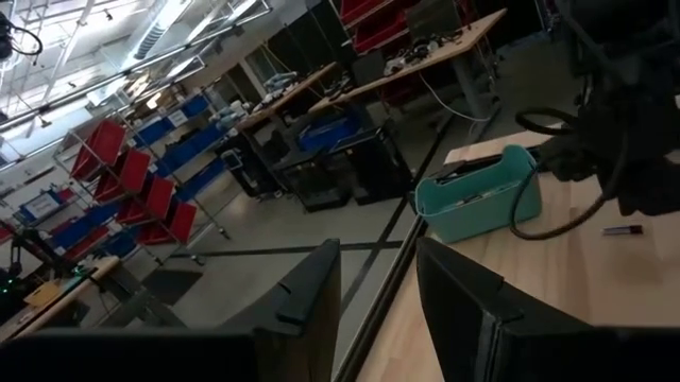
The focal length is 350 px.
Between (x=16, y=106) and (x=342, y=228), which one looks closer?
(x=342, y=228)

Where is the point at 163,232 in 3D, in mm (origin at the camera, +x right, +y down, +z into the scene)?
(-1868, 406, 3567)

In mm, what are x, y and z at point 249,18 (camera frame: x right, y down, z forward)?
(-1330, -2511, 4882)

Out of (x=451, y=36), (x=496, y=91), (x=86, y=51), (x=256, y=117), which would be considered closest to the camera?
(x=451, y=36)

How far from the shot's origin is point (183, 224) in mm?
3571

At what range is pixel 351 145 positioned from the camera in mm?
2545

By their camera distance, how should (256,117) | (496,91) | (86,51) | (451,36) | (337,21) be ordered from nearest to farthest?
(451,36), (496,91), (256,117), (337,21), (86,51)

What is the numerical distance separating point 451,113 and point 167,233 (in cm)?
307.7

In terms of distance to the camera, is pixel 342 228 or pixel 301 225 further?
pixel 301 225

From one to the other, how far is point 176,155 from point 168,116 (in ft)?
1.621

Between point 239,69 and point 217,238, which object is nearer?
point 217,238

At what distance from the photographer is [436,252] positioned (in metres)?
0.091

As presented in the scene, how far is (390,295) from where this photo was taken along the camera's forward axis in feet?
1.892

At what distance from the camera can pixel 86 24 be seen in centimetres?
392.5

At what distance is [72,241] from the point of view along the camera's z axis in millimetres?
3973

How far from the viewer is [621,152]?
0.305m

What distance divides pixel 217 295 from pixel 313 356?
310.7cm

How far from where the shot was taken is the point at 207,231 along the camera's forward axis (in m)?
4.115

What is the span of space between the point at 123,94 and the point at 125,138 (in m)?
1.801

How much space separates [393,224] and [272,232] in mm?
1471

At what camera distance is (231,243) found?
371.2 cm

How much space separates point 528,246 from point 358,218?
7.097 feet

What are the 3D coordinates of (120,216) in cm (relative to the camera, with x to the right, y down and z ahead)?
(-230.5, 23.9, 354.7)
